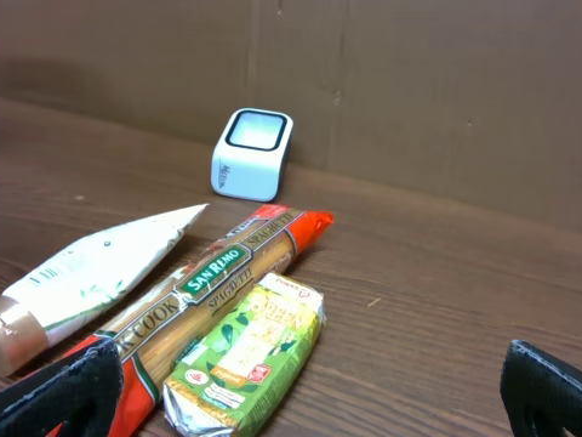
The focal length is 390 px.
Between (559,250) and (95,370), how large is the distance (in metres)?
0.548

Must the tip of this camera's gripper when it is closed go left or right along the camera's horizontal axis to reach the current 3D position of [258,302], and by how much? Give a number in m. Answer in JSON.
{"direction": "left", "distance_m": 0.029}

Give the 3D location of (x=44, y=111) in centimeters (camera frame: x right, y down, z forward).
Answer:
(-46.9, -20.4, 76.6)

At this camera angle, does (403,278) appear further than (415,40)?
No

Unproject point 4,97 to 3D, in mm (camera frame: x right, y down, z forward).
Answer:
(-584, -246, 823)

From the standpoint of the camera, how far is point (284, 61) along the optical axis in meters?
0.589

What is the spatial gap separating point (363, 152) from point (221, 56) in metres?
0.269

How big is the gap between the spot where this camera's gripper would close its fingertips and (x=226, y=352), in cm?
19.1

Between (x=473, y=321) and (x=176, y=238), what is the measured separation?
0.287 m

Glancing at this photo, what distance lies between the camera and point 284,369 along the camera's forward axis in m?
0.262

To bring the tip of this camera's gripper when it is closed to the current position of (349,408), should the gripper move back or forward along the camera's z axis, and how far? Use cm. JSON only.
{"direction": "forward", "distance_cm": 17.7}

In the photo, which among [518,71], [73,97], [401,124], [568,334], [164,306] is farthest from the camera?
[73,97]

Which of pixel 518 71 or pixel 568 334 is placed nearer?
pixel 568 334

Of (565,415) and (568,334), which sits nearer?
(565,415)

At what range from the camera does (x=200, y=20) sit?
61.1 cm

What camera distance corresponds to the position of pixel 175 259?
402mm

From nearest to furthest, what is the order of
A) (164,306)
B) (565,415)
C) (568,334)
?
(565,415), (164,306), (568,334)

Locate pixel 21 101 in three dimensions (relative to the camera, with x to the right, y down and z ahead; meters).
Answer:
(-0.538, -0.234, 0.806)

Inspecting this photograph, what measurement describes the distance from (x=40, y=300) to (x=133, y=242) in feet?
0.295

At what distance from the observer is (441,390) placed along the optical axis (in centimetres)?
29.0

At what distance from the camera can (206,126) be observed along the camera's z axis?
0.685 meters

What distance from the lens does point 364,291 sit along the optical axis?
0.381 m

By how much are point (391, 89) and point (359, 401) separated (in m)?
0.426

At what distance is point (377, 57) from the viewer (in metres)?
0.540

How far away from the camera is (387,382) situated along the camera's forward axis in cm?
29.2

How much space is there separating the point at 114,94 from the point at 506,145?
0.661 metres

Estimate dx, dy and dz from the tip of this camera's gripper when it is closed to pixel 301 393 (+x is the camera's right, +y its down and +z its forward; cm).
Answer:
(0.3, 9.0, 18.5)
